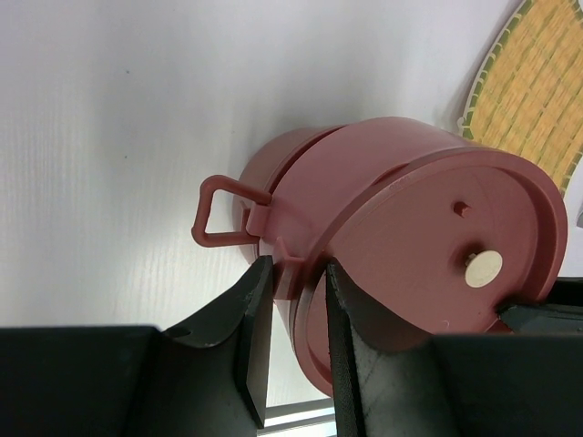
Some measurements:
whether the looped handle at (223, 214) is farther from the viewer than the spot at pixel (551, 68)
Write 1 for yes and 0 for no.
0
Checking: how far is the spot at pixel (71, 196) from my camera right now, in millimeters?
260 mm
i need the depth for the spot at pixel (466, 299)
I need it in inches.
7 in
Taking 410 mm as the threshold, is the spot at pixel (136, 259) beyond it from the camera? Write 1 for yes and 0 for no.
0
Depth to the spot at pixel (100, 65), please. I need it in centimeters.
25 cm
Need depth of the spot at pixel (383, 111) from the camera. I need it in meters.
0.34 m
